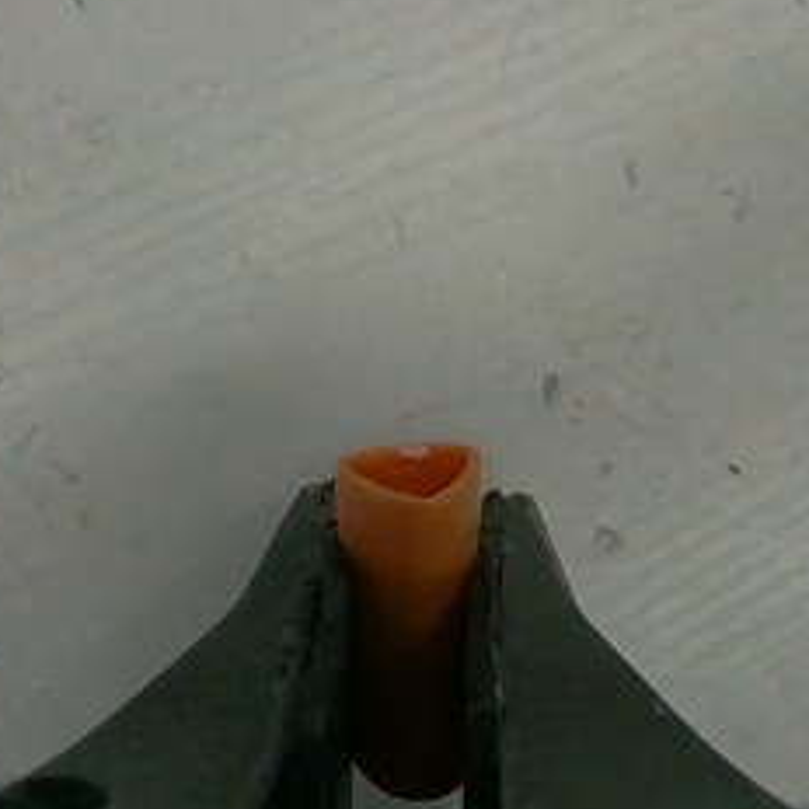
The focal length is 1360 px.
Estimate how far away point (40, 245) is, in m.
0.150
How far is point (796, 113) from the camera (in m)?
0.164
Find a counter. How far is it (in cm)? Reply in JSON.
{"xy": [786, 144], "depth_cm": 16.4}
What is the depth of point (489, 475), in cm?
15.7
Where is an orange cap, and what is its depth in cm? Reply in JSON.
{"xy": [406, 524], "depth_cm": 12.1}
